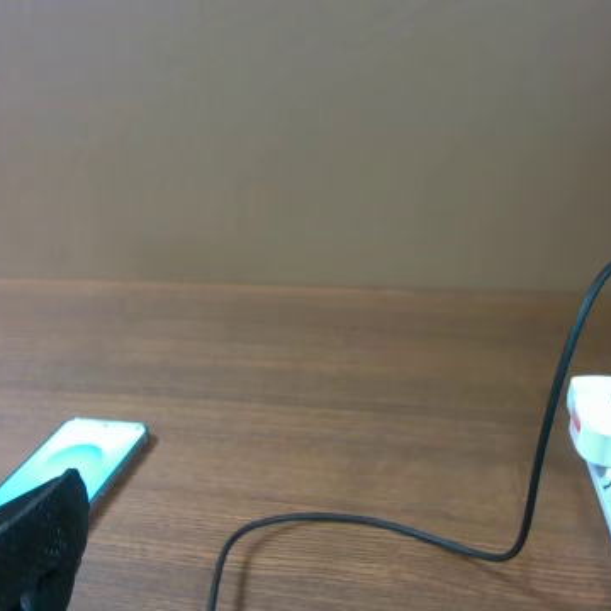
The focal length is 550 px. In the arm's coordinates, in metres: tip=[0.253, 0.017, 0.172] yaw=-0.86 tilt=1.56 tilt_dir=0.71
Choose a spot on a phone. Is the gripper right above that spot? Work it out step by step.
Phone: at (94, 447)
Going straight down, the gripper lands: below the picture
Offset right in the picture ~ -0.185 m
Offset up in the picture ~ 0.228 m
Picture right, in the arm's axes = (cos(yaw), sin(yaw)) = (cos(-0.86), sin(-0.86)) = (0.652, -0.758)
Picture up, in the arm's axes = (-sin(yaw), cos(yaw)) = (0.758, 0.652)
Move = offset right * picture right + offset up * picture up = -0.185 * (0.652, -0.758) + 0.228 * (0.758, 0.652) = (0.052, 0.289) m
Goal = tip + move = (0.253, 0.017) + (0.052, 0.289) = (0.305, 0.306) m
Distance to move = sqrt(0.052**2 + 0.289**2) = 0.294 m
Lined up (within 0.02 m)? 0.294 >= 0.02, so no
